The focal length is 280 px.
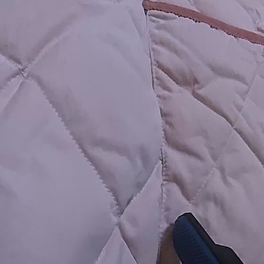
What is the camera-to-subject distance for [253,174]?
0.437 ft

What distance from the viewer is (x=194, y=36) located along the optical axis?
0.510 ft

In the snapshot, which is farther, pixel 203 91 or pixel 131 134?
pixel 203 91

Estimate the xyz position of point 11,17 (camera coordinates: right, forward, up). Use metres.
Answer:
(-0.052, 0.111, 0.053)

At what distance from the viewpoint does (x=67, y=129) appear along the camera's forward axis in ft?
0.308

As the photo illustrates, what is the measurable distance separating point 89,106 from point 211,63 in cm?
8.2

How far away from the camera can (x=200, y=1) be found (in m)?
0.190

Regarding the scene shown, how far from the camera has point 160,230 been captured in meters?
0.113

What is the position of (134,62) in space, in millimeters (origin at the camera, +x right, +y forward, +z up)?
(2, 124, 31)

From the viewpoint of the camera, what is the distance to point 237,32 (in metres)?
0.180

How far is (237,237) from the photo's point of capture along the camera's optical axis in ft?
0.392

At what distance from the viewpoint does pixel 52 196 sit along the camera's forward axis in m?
0.082

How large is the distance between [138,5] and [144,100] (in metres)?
0.068

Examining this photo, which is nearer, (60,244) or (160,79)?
(60,244)

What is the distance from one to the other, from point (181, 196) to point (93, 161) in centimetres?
4.6

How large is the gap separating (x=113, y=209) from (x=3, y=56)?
0.074 meters

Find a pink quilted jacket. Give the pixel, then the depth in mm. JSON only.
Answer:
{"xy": [147, 104], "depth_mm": 121}

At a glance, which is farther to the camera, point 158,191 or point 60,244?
point 158,191
